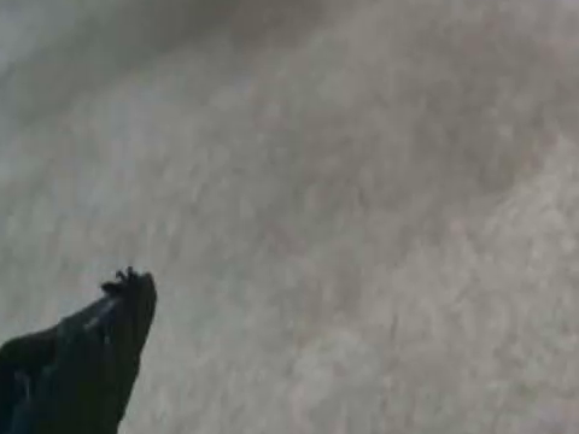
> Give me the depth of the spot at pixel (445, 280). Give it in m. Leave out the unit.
0.250
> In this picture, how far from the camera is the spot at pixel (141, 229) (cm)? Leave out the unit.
29.0
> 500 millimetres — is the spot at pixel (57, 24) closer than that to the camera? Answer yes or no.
yes
